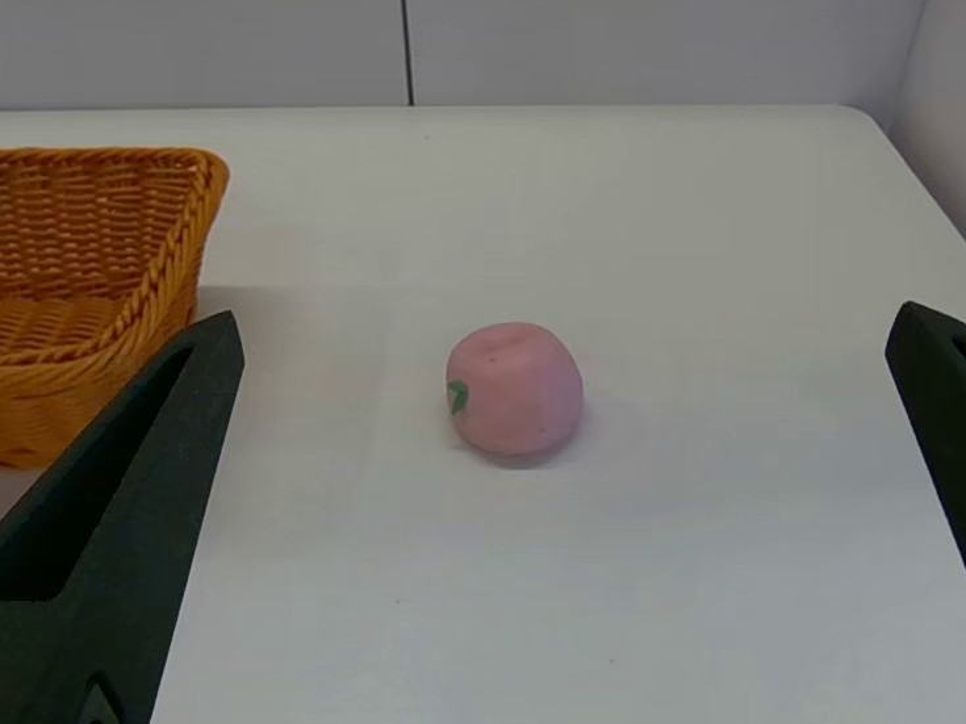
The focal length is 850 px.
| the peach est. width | 6.2cm |
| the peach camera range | 37.2cm |
